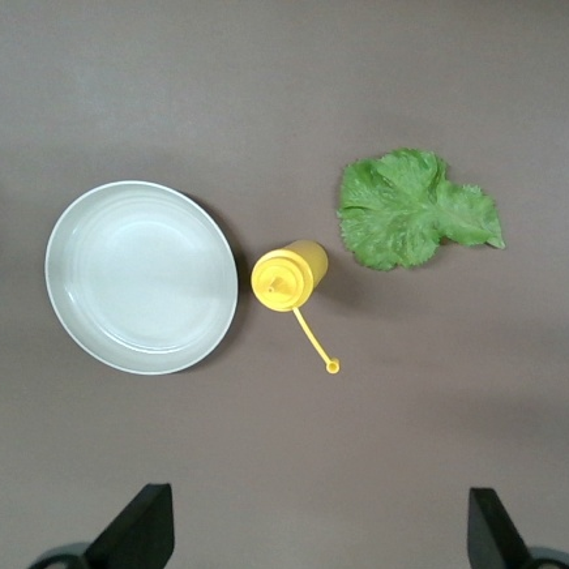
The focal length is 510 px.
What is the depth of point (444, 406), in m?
0.553
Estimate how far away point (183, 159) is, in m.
0.504
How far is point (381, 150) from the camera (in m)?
0.496
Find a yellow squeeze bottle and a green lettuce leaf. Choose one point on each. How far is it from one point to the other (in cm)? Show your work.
Yellow squeeze bottle: at (286, 274), depth: about 37.4 cm
Green lettuce leaf: at (399, 208), depth: about 49.5 cm
Gap in the image plane: about 12.0 cm
Depth gap = 49.5 - 37.4 = 12.1 cm
Total distance = sqrt(gap in the image plane^2 + depth gap^2) = sqrt(12.0^2 + 12.1^2) = 17.0 cm
